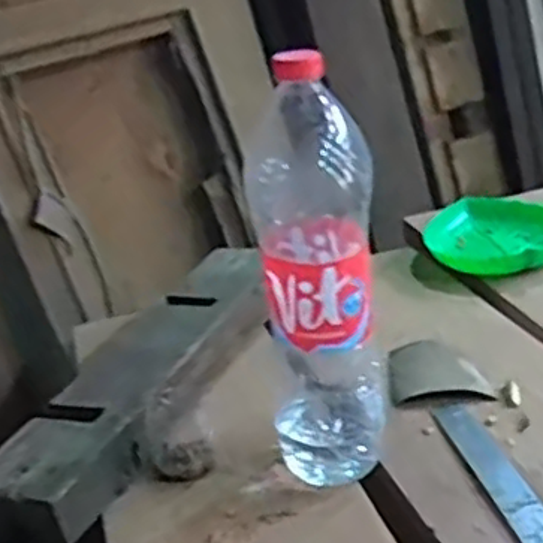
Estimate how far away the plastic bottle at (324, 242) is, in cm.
62.3
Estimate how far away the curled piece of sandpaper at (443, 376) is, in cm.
79.5
